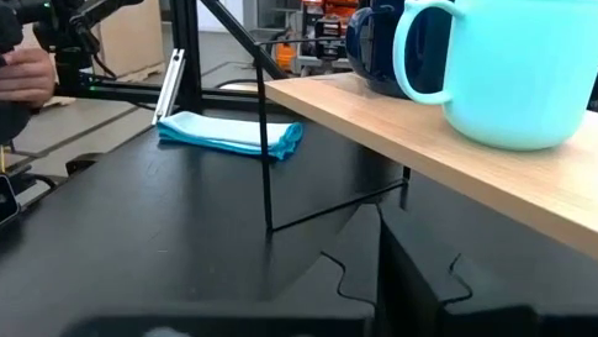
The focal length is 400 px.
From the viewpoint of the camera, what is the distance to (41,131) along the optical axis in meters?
2.98

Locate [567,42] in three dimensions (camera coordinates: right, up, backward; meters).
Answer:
(0.132, 0.062, -0.181)

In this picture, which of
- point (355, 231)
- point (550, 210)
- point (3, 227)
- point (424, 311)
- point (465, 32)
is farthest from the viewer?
point (3, 227)

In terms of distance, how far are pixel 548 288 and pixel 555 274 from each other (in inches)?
0.97

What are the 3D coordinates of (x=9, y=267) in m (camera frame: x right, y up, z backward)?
(-0.233, -0.079, -0.349)

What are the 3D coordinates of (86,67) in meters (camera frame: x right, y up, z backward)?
(-0.403, 0.194, -0.795)

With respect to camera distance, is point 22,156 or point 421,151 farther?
point 22,156

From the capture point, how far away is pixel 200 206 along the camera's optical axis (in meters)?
0.44

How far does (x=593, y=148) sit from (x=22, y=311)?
39.8 cm

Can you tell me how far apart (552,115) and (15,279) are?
39.7 cm

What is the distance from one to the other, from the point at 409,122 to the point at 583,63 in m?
0.10

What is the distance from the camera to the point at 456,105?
0.730ft

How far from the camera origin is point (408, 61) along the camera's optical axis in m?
0.27

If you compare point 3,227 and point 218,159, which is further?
point 218,159

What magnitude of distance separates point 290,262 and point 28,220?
0.26 metres

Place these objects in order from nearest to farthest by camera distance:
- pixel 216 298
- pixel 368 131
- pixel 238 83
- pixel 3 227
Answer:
pixel 368 131 < pixel 216 298 < pixel 3 227 < pixel 238 83

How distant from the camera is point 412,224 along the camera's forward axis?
89mm

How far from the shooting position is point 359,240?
81mm

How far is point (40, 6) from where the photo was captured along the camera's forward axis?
68.3cm

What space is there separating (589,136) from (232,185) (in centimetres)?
36.4

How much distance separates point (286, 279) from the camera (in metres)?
0.34

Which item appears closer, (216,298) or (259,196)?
(216,298)

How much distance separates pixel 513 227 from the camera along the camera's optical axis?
0.40 m
